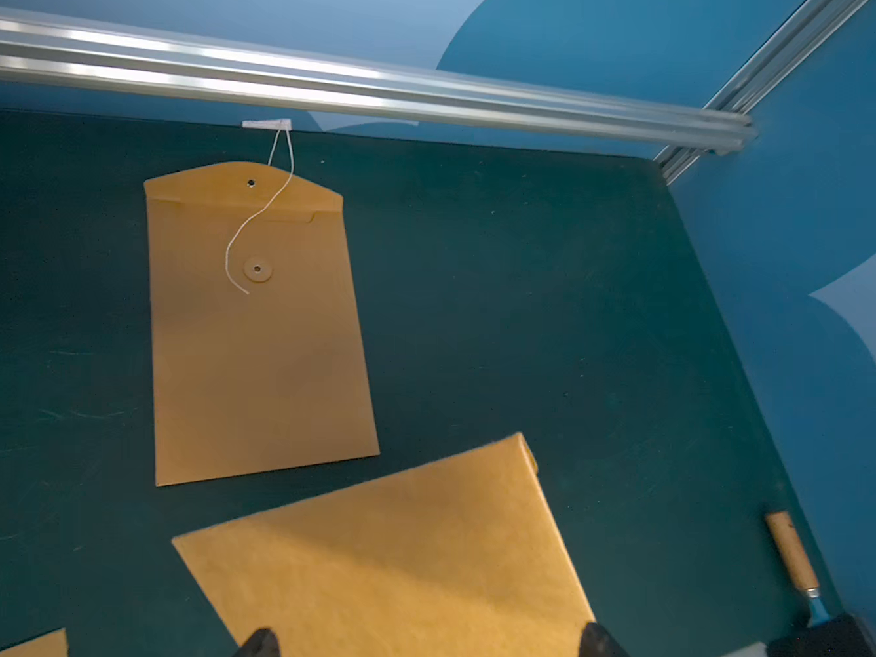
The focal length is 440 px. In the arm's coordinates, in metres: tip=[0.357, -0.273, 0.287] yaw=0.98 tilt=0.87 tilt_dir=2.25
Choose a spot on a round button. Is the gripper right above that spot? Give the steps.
Round button: pixel (255, 265)
Spot straight below the gripper: (357, 601)
Error right in the image ~ -0.069 m
Error up in the image ~ 0.243 m
Image right, in the arm's axes = (cos(yaw), sin(yaw)) = (cos(0.98), sin(0.98)) = (0.557, 0.830)
Image up, in the arm's axes = (-sin(yaw), cos(yaw)) = (-0.830, 0.557)
Move = error right * image right + error up * image up = -0.069 * (0.557, 0.830) + 0.243 * (-0.830, 0.557) = (-0.240, 0.078) m
Target = tip + move = (0.357, -0.273) + (-0.240, 0.078) = (0.117, -0.195) m
Distance to move = sqrt((-0.240)**2 + 0.078**2) = 0.252 m
Lined up (within 0.02 m)? 0.252 >= 0.02, so no
